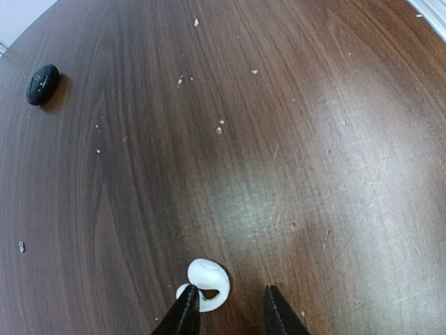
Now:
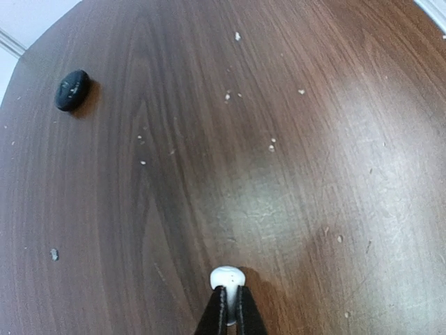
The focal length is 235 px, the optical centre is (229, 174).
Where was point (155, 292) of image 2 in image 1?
[106, 282]
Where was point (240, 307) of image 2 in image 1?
on the gripper
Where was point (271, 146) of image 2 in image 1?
[219, 128]
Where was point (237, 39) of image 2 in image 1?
[196, 25]
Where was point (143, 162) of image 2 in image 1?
[98, 151]
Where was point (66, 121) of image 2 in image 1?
[36, 115]
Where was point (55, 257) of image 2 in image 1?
[22, 250]
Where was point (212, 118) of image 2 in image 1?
[163, 104]
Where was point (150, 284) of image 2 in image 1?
[102, 274]
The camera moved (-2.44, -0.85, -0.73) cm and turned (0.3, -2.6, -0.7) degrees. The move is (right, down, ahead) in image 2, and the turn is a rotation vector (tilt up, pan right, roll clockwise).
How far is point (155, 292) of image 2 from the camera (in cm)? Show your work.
In image 1: (106, 282)
Lens distortion: too large to triangulate
Depth by eye ~ 13.3 cm
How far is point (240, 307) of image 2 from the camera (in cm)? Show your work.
In image 1: it moves with the camera, so can't triangulate
Depth by eye ~ 7.3 cm
